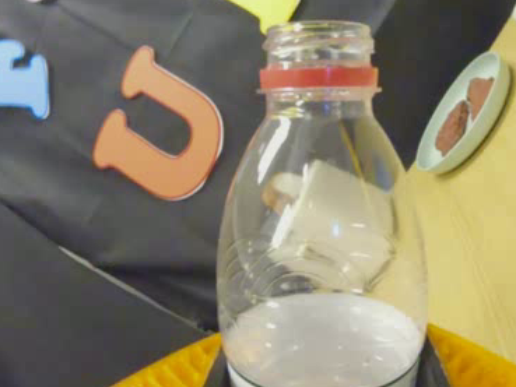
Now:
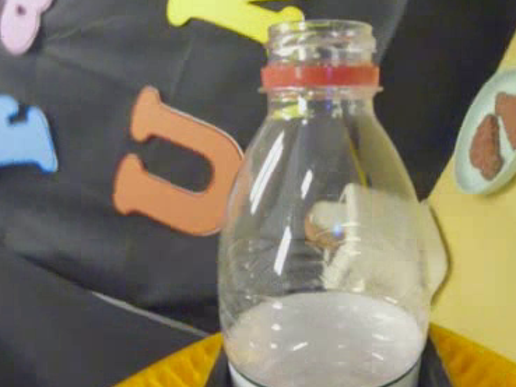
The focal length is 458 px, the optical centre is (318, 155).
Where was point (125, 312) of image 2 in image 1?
[85, 269]
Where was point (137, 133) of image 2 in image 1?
[127, 89]
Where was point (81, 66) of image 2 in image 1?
[88, 20]
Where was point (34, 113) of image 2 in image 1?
[37, 60]
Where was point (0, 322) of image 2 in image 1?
out of view
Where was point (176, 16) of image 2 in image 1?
out of view
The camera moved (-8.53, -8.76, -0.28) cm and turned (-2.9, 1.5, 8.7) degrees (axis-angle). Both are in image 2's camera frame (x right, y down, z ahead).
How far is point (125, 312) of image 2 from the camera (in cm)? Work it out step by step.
Match in image 1: (85, 269)
Lens distortion: too large to triangulate
Depth by eye ≈ 96.7 cm
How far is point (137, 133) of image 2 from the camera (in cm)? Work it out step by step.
Match in image 1: (127, 89)
Lens distortion: too large to triangulate
Depth by eye ≈ 92.4 cm
